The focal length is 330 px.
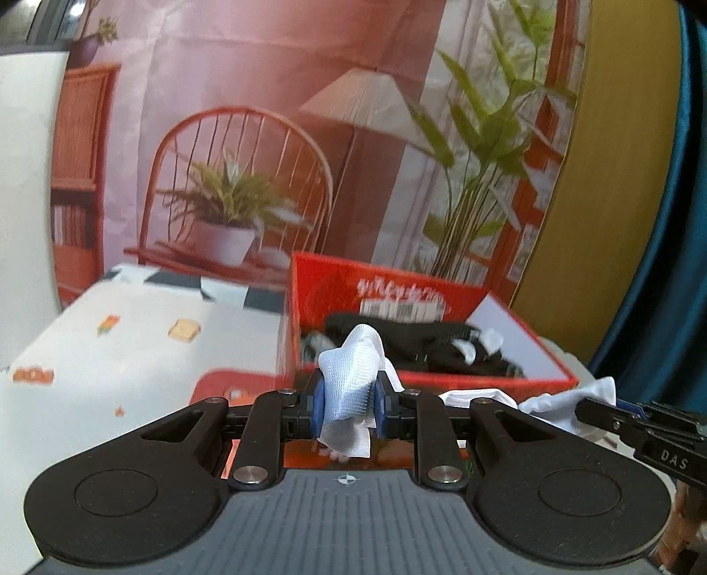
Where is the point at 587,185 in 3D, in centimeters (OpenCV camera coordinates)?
(55.5, -25.0, 58.9)

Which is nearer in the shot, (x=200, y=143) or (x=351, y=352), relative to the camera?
(x=351, y=352)

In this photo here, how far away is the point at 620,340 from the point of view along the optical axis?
59.0 cm

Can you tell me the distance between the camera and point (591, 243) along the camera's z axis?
61.9 cm

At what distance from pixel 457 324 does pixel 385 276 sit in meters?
0.114

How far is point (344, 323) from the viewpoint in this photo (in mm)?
349

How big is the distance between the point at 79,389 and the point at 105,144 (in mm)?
553

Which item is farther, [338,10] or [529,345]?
[338,10]

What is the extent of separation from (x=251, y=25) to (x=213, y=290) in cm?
51.1

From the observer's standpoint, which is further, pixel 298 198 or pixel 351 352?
pixel 298 198

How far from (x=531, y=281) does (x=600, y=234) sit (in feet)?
0.719

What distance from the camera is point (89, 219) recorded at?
1.909 feet

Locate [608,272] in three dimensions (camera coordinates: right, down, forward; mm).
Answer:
(619, -48, 603)

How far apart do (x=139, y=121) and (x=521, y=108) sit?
0.799 metres

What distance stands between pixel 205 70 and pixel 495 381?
2.240ft

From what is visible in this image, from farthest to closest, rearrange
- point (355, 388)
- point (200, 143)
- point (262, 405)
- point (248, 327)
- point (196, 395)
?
point (200, 143) → point (248, 327) → point (196, 395) → point (355, 388) → point (262, 405)

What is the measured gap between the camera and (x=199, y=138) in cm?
55.1

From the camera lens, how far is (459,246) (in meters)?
0.695

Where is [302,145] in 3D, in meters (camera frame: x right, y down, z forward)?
(-0.087, -0.279, 0.581)

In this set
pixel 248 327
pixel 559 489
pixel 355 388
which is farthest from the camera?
pixel 248 327

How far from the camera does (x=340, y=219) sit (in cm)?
65.6

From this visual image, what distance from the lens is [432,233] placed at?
681 mm

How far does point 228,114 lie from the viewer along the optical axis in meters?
0.537
